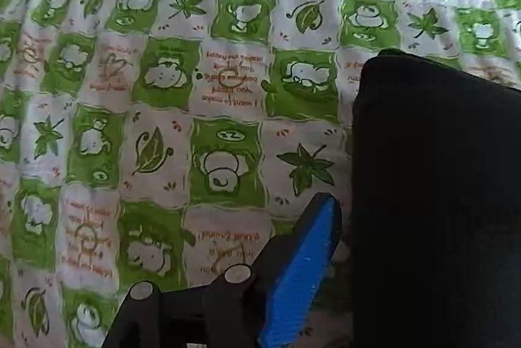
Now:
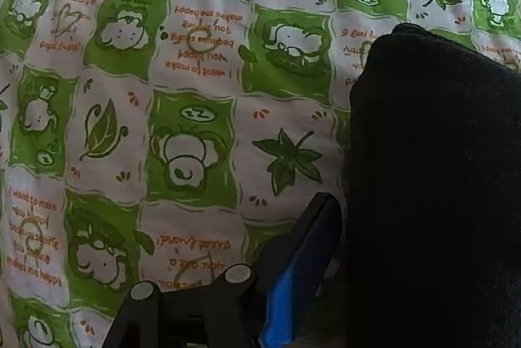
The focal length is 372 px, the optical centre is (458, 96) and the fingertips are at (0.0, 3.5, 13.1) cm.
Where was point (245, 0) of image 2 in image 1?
[263, 44]
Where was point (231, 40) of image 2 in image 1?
[254, 77]
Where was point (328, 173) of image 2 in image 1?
[339, 177]
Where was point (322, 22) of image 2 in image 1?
[328, 58]
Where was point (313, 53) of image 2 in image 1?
[323, 83]
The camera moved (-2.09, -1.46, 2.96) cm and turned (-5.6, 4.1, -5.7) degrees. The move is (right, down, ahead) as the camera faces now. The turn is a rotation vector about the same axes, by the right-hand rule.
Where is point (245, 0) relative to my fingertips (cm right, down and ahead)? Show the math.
In image 1: (263, 44)
Lens distortion: too large to triangulate
Depth by eye ≈ 15.1 cm
Right of the camera ≈ -10.1 cm
Down from the camera ≈ -4.5 cm
Offset = (right, down, depth) - fingertips = (-10.1, -4.5, 15.1) - (0.0, 3.5, 13.1) = (-10.1, -8.0, 2.0) cm
If I closed now, would that point be between the fingertips? no
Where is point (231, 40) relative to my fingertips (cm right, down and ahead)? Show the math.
In image 1: (254, 77)
Lens distortion: too large to triangulate
Depth by eye ≈ 14.0 cm
Right of the camera ≈ -10.0 cm
Down from the camera ≈ -2.4 cm
Offset = (right, down, depth) - fingertips = (-10.0, -2.4, 14.0) - (0.0, 3.5, 13.1) = (-10.0, -5.9, 0.9) cm
If I closed now, would that point be between the fingertips? no
